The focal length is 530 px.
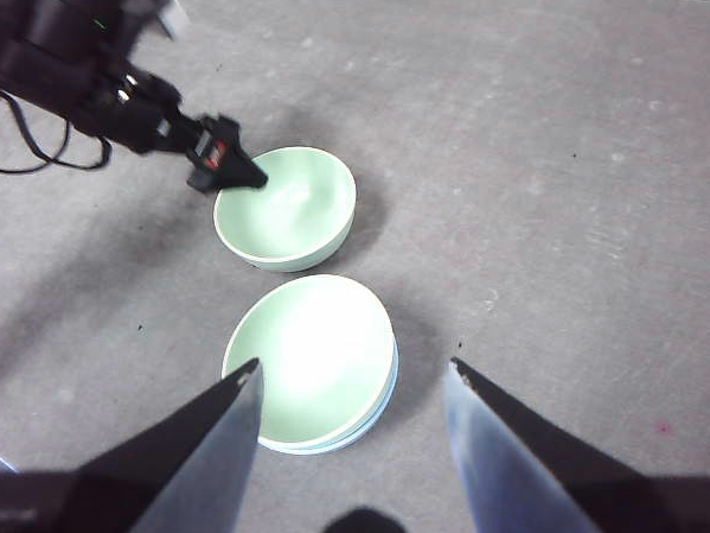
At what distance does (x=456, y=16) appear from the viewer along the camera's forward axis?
0.685 m

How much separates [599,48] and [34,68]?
0.564 m

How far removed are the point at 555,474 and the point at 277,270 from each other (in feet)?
1.354

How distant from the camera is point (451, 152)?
56.7 cm

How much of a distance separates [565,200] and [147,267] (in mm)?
420

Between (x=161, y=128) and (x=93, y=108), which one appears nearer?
(x=93, y=108)

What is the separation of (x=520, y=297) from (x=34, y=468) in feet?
1.442

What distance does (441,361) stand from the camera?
1.466 feet

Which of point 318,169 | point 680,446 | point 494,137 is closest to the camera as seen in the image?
point 680,446

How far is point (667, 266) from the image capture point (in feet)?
1.506

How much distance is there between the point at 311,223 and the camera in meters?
0.533

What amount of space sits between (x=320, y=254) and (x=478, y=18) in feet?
1.341

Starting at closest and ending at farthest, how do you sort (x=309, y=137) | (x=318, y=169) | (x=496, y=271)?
(x=496, y=271) < (x=318, y=169) < (x=309, y=137)

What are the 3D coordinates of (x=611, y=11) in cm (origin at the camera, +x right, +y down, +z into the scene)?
(30.6, -30.5, 64.2)

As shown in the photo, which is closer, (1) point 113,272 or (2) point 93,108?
(2) point 93,108

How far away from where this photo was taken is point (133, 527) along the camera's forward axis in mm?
70

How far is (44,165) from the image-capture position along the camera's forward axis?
0.615 m

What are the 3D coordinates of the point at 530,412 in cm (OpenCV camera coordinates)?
(3.3, 2.8, 10.2)

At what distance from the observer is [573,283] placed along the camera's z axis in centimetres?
46.4

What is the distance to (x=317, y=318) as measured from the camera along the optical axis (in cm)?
45.1

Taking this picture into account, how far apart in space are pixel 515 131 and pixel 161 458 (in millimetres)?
552

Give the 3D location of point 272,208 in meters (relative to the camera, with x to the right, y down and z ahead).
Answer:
(-0.084, -0.059, 0.541)

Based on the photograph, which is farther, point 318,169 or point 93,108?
point 318,169
